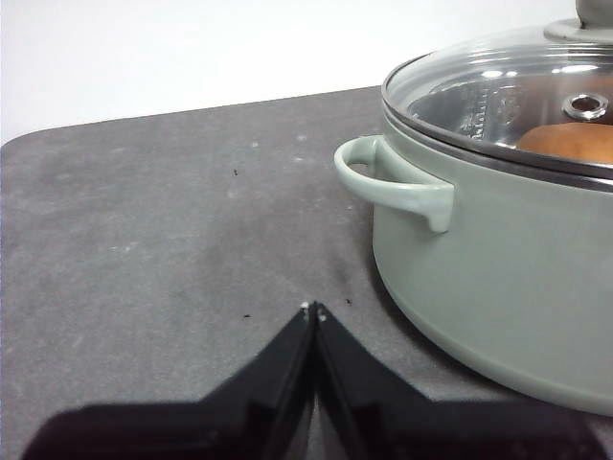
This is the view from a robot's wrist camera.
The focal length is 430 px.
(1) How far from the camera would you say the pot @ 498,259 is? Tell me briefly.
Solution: The z-distance from the camera to the pot @ 498,259 is 18.9 centimeters.
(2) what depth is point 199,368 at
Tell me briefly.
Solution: Point 199,368 sits 27.4 centimeters from the camera.
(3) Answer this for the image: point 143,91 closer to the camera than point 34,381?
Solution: No.
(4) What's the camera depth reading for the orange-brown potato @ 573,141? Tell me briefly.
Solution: The depth of the orange-brown potato @ 573,141 is 27.2 centimeters.
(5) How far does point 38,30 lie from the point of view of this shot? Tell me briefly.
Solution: Looking through the camera, point 38,30 is about 63.4 centimeters away.
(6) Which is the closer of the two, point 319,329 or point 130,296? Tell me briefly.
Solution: From the camera's viewpoint, the closer of point 319,329 and point 130,296 is point 319,329.
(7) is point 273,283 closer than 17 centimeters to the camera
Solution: No.
